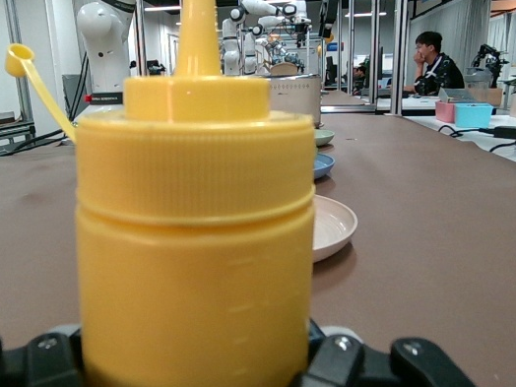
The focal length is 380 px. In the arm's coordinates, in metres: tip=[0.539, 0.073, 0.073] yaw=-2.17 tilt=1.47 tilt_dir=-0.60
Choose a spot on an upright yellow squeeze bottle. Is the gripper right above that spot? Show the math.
Upright yellow squeeze bottle: at (196, 221)
Where the gripper would land: below the picture
Error right in the picture ≈ 0.004 m
Error up in the picture ≈ -0.076 m, after correcting for the viewing angle (in raw pixels, the point is above the landing spot)
Picture right, in the arm's axes = (cos(yaw), sin(yaw)) = (cos(-2.17), sin(-2.17)) = (-0.564, -0.826)
Picture up, in the arm's axes = (-sin(yaw), cos(yaw)) = (0.826, -0.564)
Move = error right × picture right + error up × picture up = 0.004 × (-0.564, -0.826) + (-0.076) × (0.826, -0.564) = (-0.065, 0.040) m
Target = tip + move = (0.539, 0.073) + (-0.065, 0.040) = (0.474, 0.113) m
Length of the move = √((-0.065)² + 0.040²) = 0.076 m
Lined up (within 0.02 m)? 0.076 ≥ 0.02, so no
